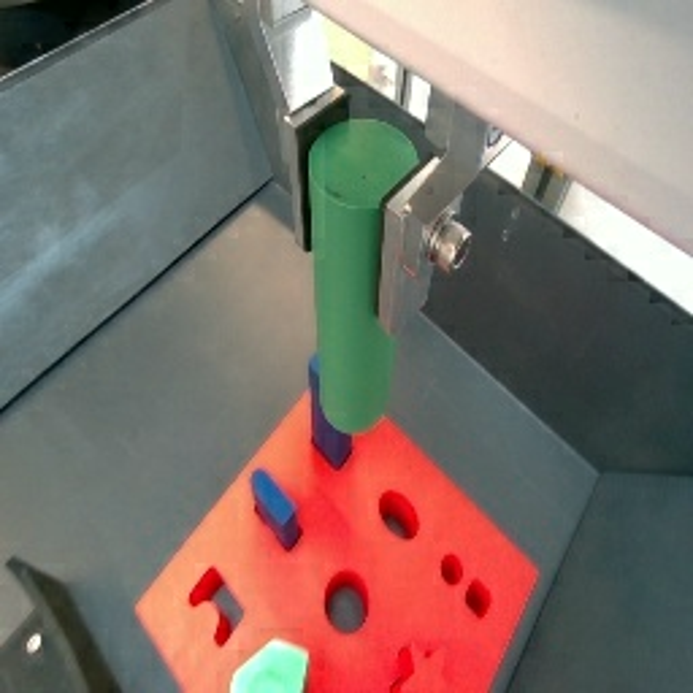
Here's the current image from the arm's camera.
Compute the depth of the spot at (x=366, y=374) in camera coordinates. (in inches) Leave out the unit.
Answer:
6.5
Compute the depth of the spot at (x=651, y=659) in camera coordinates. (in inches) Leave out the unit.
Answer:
11.7
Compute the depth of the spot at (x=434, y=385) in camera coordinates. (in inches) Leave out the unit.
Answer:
18.6
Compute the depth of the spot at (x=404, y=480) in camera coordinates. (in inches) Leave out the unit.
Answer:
14.7
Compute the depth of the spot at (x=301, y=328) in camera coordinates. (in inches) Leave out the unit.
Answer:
19.8
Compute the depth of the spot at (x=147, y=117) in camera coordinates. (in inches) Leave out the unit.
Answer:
20.5
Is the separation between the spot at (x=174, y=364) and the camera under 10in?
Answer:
no
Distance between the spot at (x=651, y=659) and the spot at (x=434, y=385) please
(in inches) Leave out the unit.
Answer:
9.7
